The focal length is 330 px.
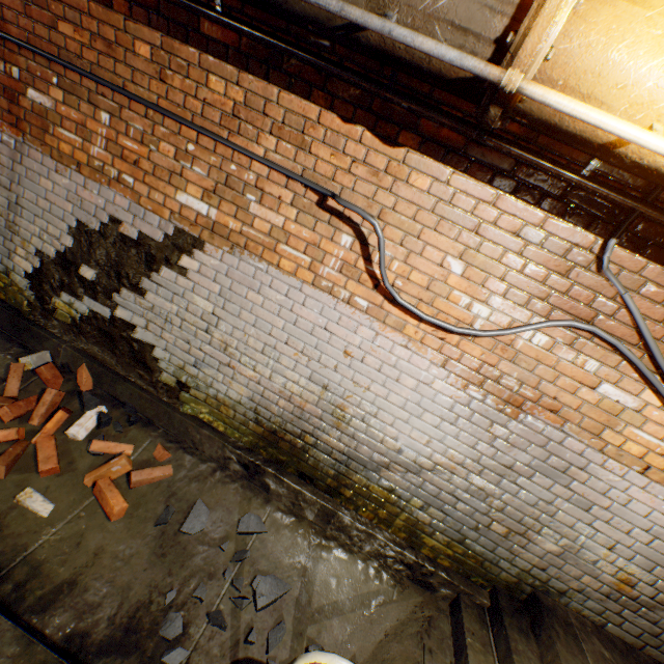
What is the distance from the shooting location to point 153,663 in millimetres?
2010

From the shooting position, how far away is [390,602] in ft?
8.91

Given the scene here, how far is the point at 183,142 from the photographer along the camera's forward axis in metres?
2.54

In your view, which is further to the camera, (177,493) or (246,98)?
(177,493)

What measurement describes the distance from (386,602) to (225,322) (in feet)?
8.76

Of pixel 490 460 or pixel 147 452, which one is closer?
pixel 490 460

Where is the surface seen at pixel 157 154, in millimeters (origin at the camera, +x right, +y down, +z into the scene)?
(-1386, -1411, 2633)

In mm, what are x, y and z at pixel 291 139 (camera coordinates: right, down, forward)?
(-284, -1331, 2297)

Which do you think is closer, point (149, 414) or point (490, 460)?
point (490, 460)

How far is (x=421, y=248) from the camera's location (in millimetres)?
2303

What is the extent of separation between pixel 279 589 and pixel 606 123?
3308mm

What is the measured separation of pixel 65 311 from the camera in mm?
3236

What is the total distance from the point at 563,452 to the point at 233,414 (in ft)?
8.83

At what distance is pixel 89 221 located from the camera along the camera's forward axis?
2922 mm

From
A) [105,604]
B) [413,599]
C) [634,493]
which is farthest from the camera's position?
[413,599]

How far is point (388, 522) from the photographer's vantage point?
2943 mm

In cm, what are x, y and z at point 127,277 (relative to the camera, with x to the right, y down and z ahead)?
(-185, -49, 300)

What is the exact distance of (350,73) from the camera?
166 centimetres

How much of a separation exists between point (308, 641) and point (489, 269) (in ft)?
9.65

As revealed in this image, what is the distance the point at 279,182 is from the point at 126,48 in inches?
57.8

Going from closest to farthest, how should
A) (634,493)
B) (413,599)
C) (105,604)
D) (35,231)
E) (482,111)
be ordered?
1. (482,111)
2. (105,604)
3. (634,493)
4. (413,599)
5. (35,231)

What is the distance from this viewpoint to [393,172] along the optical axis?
2.17 meters

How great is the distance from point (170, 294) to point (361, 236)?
1764mm
